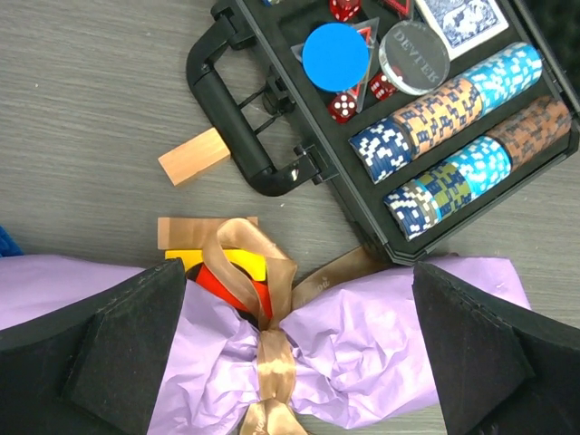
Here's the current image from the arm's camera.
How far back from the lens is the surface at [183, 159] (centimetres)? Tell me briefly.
The estimated depth of the surface at [183, 159] from the camera is 30.3 cm.

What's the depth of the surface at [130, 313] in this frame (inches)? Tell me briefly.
In camera coordinates, the surface at [130, 313] has a depth of 4.1 in.

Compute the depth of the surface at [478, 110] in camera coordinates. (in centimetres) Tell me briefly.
The surface at [478, 110] is at a depth of 29.9 cm.

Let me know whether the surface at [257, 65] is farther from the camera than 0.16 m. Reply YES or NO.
YES.

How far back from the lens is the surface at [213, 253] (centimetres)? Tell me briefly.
The surface at [213, 253] appears at a camera distance of 29.0 cm.

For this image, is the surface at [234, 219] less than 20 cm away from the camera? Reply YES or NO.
NO.

